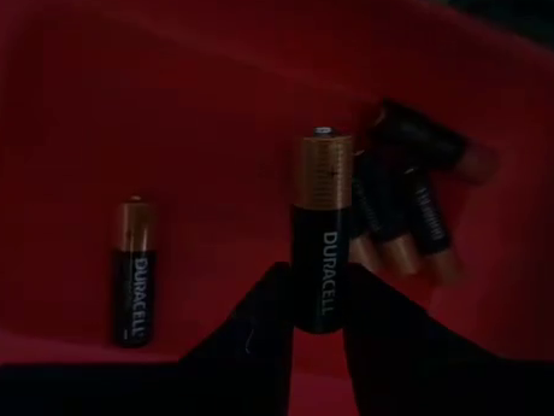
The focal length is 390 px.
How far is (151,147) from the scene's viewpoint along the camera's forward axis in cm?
12.9

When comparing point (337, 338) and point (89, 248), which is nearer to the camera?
point (89, 248)

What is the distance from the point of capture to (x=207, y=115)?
5.13 inches

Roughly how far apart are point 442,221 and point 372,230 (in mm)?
27

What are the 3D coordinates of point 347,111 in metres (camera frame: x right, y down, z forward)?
(0.025, -0.034, 0.139)

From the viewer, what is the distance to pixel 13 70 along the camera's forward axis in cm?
11.7

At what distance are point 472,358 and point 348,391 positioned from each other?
121 mm

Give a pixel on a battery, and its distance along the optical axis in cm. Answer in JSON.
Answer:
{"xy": [324, 247], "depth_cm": 9.3}

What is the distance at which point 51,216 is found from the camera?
0.13 metres

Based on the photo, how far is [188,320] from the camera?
143mm

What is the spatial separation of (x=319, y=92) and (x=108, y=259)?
93mm

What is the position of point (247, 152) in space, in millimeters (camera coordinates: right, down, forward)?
(-10, -19, 136)

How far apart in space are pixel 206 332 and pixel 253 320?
0.273ft

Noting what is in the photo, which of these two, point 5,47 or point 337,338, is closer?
point 5,47

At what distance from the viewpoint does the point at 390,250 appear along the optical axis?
0.14m

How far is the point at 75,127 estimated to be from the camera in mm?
123

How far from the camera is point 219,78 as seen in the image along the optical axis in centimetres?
12.9
